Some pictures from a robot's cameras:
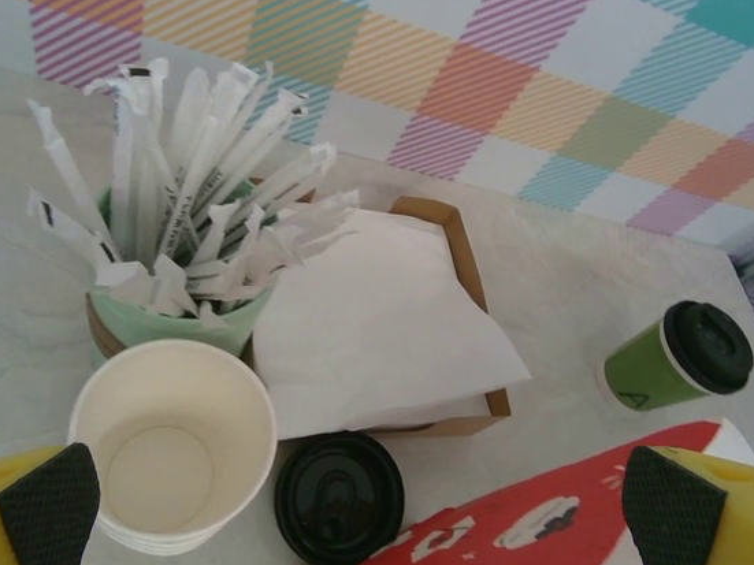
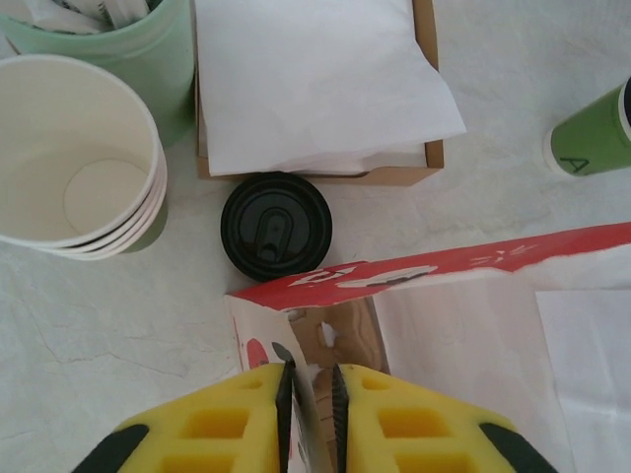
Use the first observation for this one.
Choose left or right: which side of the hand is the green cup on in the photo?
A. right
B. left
B
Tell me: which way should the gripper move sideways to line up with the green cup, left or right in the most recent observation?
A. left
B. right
B
